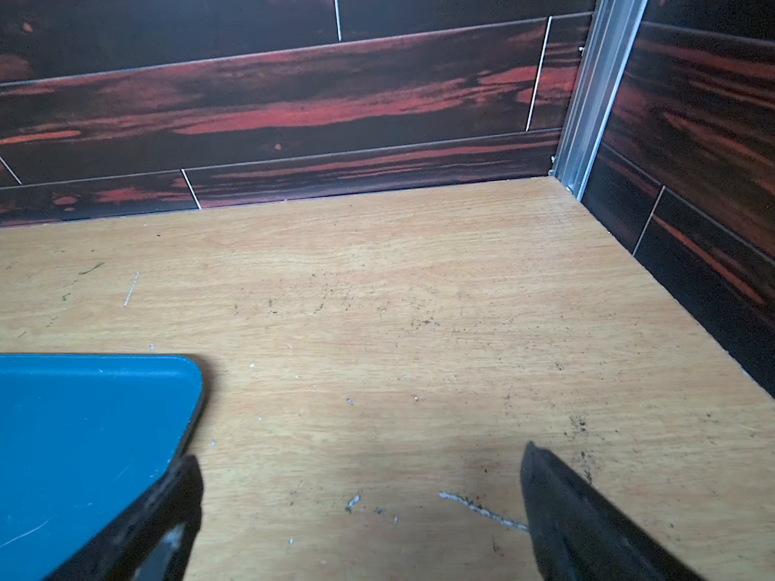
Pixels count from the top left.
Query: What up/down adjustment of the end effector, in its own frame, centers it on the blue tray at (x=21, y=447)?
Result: 9.8 centimetres down
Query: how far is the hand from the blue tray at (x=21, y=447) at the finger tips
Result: About 25.3 centimetres
